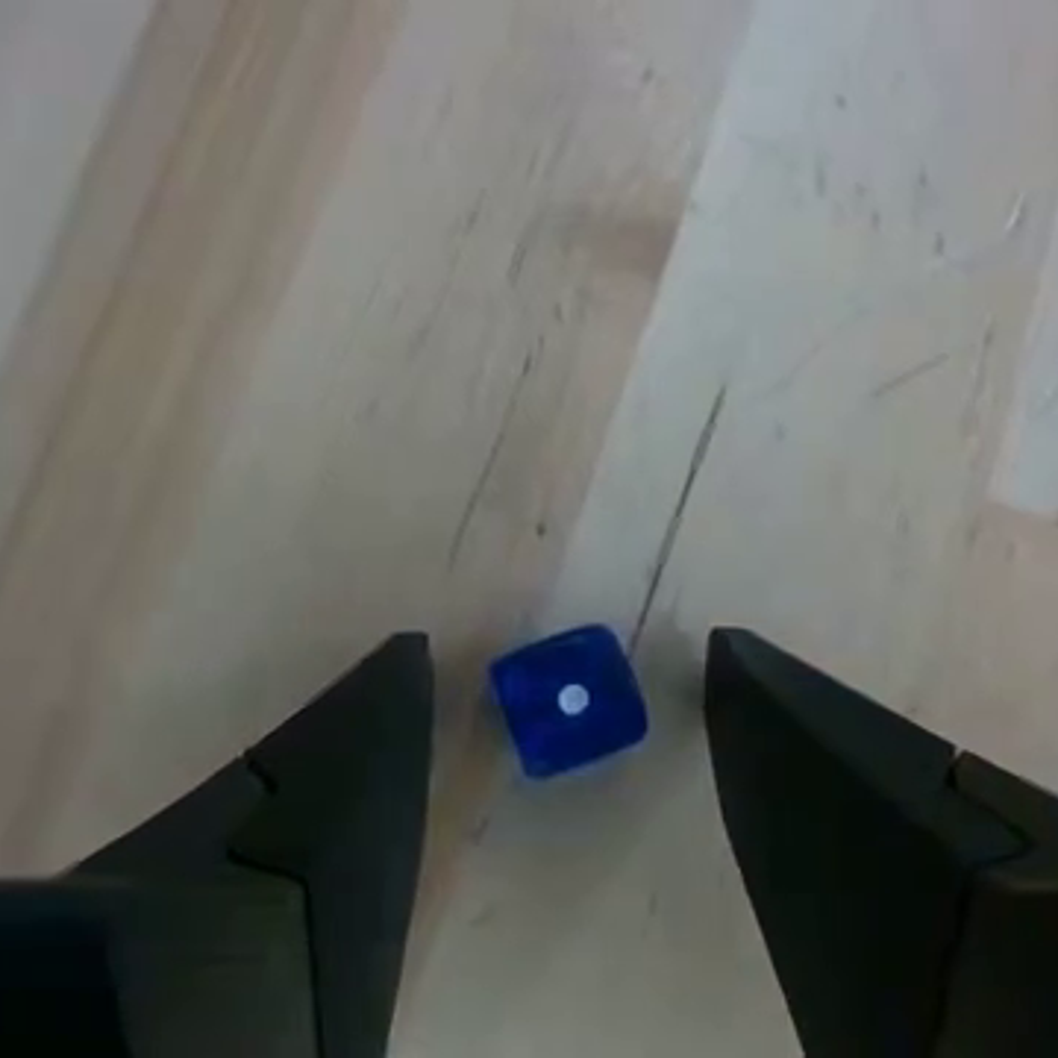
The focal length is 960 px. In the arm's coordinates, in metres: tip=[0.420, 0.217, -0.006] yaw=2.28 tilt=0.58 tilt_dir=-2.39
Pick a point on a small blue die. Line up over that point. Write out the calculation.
Small blue die: pixel (565, 689)
Where the gripper would land: (590, 691)
Offset right in the picture ~ -0.003 m
Offset up in the picture ~ -0.001 m
Picture right, in the arm's axes = (cos(yaw), sin(yaw)) = (cos(2.28), sin(2.28)) = (-0.651, 0.759)
Picture up, in the arm's axes = (-sin(yaw), cos(yaw)) = (-0.759, -0.651)
Move = offset right * picture right + offset up * picture up = -0.003 * (-0.651, 0.759) + (-0.001) * (-0.759, -0.651) = (0.003, -0.002) m
Target = tip + move = (0.420, 0.217) + (0.003, -0.002) = (0.423, 0.215) m
Length of the move = sqrt(0.003**2 + (-0.002)**2) = 0.004 m
Lined up before the move (within 0.02 m)? 0.004 < 0.02, so yes
